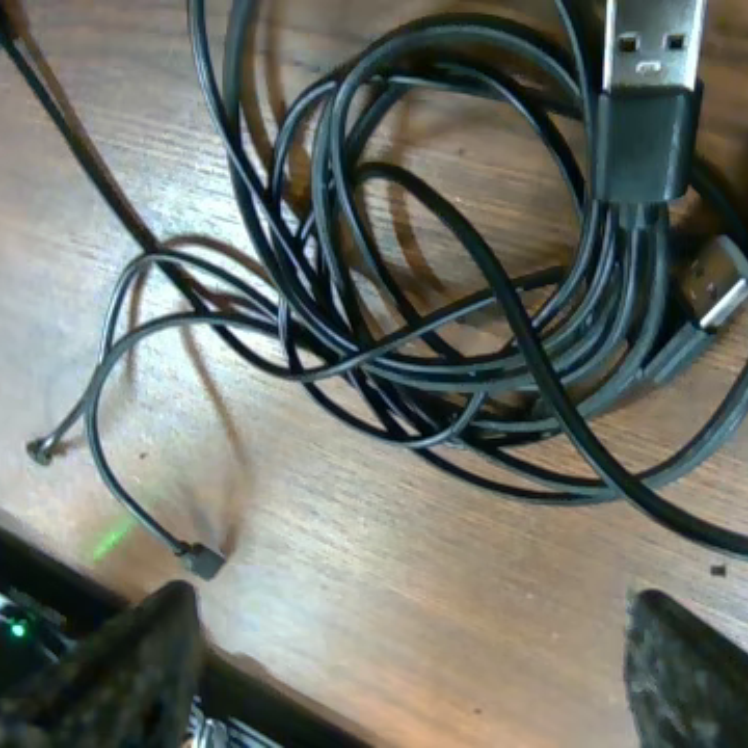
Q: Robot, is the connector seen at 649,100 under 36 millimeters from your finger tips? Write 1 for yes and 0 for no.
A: 0
